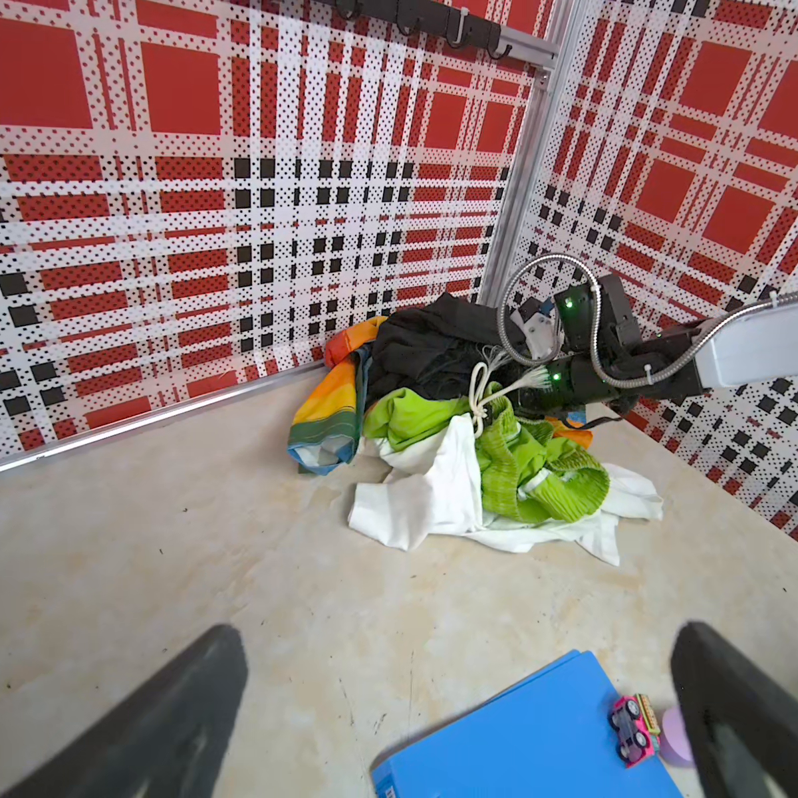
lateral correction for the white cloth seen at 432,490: left
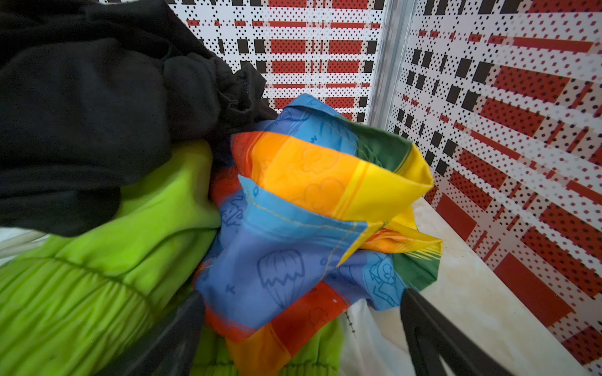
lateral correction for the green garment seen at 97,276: left
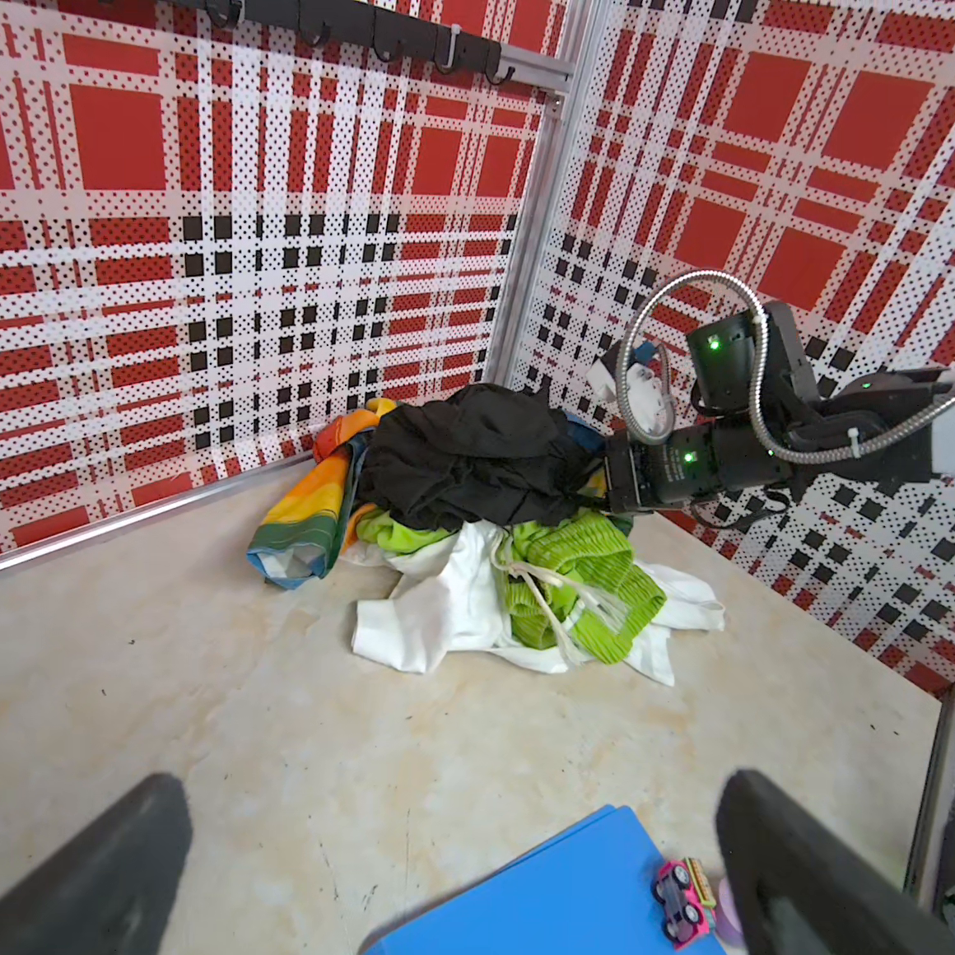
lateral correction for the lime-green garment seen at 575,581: right
